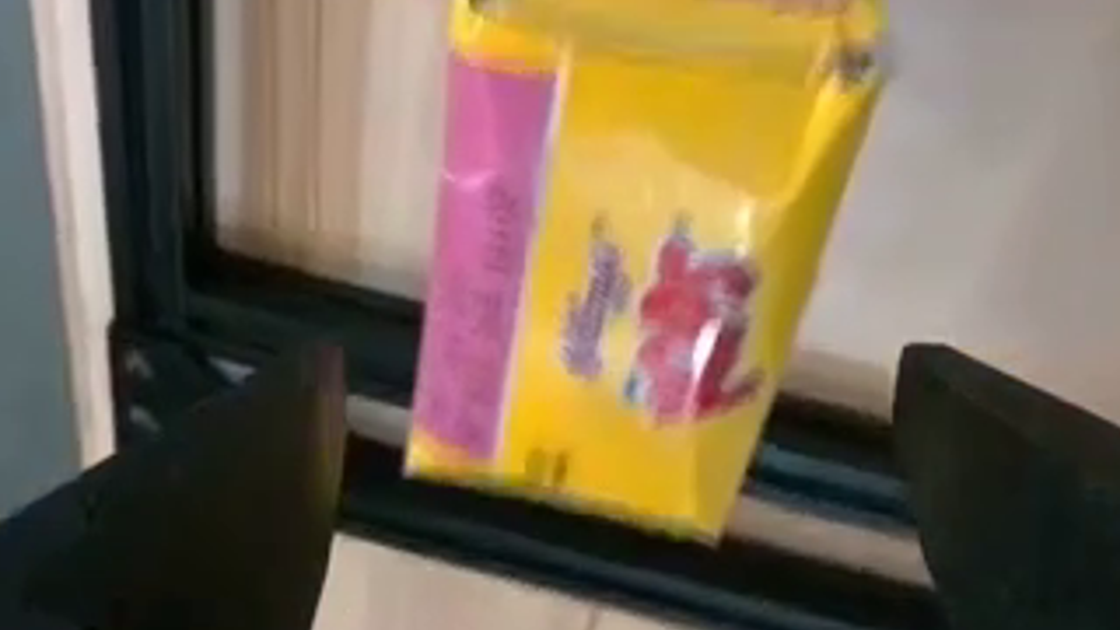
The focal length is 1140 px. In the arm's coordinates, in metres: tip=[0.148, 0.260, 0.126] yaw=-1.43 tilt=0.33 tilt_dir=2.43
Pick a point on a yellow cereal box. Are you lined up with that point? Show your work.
Yellow cereal box: pixel (652, 120)
Where the gripper would land: (657, 326)
Offset right in the picture ≈ -0.002 m
Offset up in the picture ≈ 0.023 m
Picture right, in the arm's axes = (cos(yaw), sin(yaw)) = (cos(-1.43), sin(-1.43)) = (0.140, -0.990)
Picture up, in the arm's axes = (-sin(yaw), cos(yaw)) = (0.990, 0.140)
Move = offset right × picture right + offset up × picture up = -0.002 × (0.140, -0.990) + 0.023 × (0.990, 0.140) = (0.022, 0.005) m
Target = tip + move = (0.148, 0.260) + (0.022, 0.005) = (0.170, 0.265) m
Distance to move = √(0.022² + 0.005²) = 0.023 m
Lined up (within 0.02 m)? 0.023 ≥ 0.02, so no
